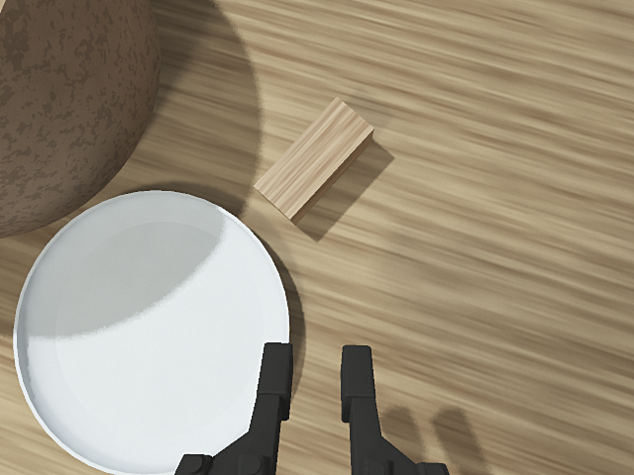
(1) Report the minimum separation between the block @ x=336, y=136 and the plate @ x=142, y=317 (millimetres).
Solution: 18
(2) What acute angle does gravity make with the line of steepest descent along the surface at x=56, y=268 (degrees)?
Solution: 63
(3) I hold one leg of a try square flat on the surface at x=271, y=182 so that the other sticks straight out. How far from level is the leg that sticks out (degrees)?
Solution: 90
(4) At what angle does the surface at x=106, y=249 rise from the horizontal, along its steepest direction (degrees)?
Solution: 0
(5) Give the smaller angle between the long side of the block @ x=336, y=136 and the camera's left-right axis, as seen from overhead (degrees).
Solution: 47
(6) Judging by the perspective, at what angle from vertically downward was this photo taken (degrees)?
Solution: 7
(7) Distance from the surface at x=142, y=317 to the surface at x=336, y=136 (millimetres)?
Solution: 146
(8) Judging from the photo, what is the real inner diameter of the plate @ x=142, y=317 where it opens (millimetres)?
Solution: 145
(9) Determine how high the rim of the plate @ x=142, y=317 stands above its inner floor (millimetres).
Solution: 11
